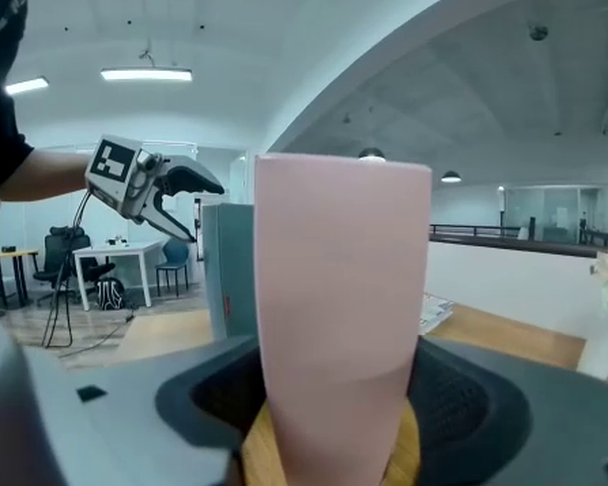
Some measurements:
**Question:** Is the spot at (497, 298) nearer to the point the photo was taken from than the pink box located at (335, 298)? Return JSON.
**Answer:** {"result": false}

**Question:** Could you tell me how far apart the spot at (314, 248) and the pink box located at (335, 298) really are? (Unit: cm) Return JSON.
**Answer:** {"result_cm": 1.9}

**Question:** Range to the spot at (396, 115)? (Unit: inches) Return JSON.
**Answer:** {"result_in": 149.3}

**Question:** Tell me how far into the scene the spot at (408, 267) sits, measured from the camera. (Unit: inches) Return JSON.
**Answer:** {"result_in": 2.6}

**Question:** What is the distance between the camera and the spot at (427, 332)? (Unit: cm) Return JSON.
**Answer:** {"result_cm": 45.6}

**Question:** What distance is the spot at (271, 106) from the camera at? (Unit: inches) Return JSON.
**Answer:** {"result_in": 117.3}

